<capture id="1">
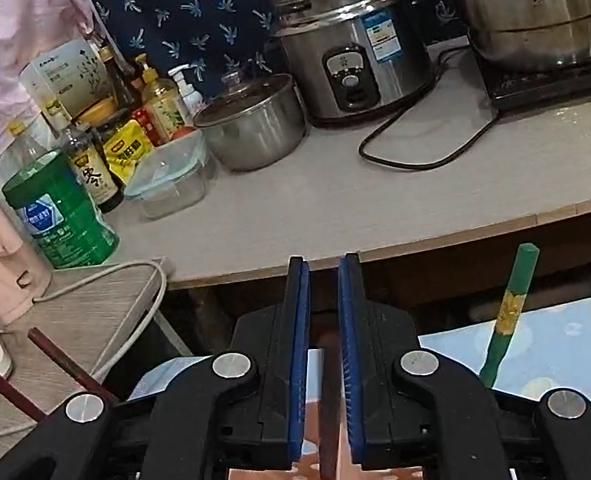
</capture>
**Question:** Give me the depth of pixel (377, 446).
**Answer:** Approximately 6.7 cm

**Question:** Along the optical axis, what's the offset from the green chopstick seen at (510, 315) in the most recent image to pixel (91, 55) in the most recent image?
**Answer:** Approximately 85.3 cm

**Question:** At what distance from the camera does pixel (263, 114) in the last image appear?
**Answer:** Approximately 73.6 cm

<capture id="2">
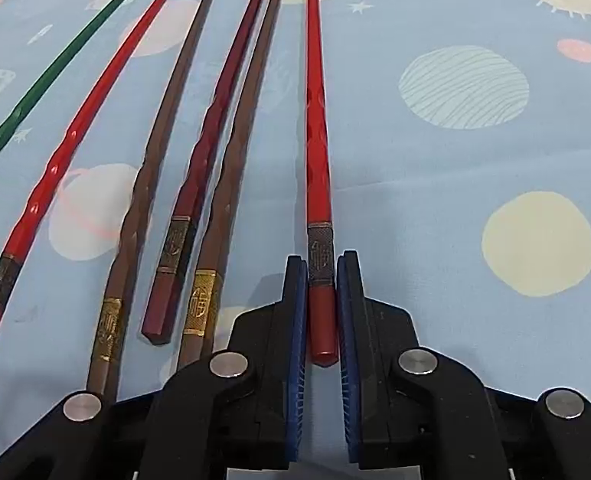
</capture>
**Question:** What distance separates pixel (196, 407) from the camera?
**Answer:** Approximately 6.8 cm

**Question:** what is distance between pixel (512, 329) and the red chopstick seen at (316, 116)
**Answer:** Approximately 9.6 cm

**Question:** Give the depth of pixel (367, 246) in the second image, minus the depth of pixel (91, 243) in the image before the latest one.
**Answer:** -56.9 cm

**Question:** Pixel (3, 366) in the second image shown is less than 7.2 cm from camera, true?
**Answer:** No

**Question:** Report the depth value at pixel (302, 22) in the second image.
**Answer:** Approximately 19.7 cm

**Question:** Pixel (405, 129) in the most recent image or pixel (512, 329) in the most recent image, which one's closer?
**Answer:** Pixel (512, 329) in the most recent image

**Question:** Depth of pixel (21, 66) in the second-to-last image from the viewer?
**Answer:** Approximately 87.7 cm

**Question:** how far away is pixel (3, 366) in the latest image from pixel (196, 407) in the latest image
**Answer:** Approximately 10.6 cm

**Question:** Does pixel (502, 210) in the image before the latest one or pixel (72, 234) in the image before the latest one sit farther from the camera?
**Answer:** Pixel (72, 234) in the image before the latest one

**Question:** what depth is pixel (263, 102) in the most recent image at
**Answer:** Approximately 17.3 cm

